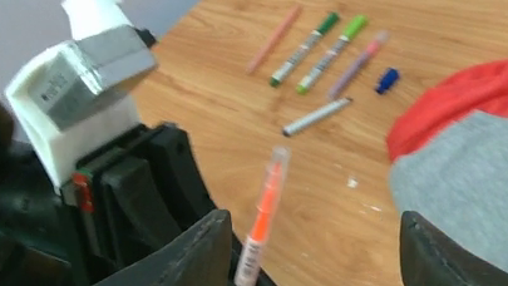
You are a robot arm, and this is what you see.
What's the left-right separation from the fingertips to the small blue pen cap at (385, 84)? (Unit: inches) About 3.2 in to the right.
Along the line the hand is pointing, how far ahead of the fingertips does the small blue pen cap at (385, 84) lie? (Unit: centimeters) That'd be 33.3 cm.
